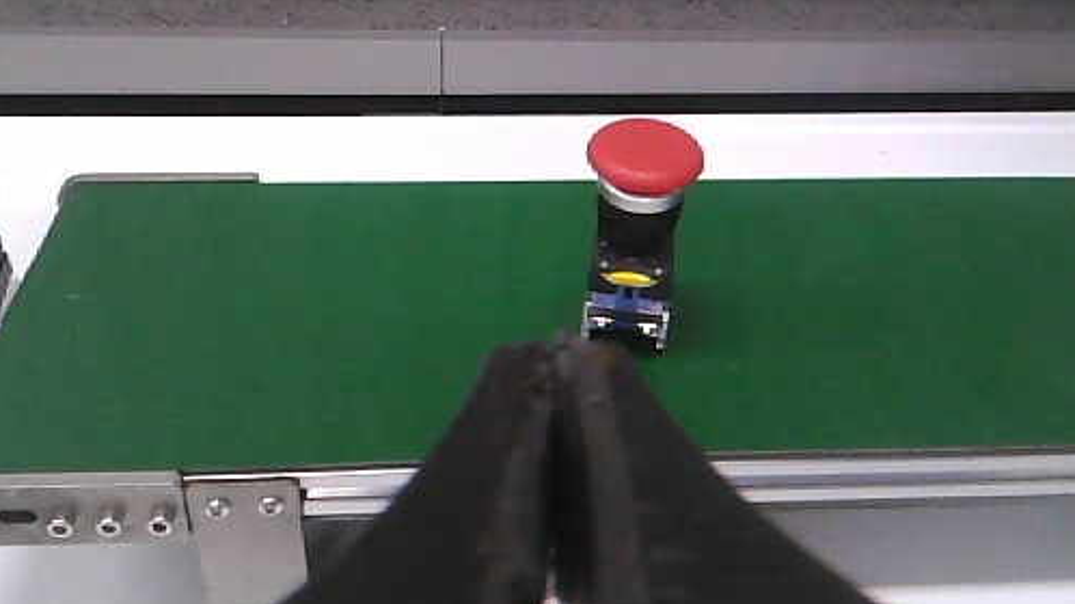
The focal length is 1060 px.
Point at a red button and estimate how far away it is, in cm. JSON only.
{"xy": [644, 156], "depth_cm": 33.9}
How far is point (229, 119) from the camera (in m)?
0.60
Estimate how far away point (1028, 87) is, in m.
0.65
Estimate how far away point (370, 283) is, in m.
0.39
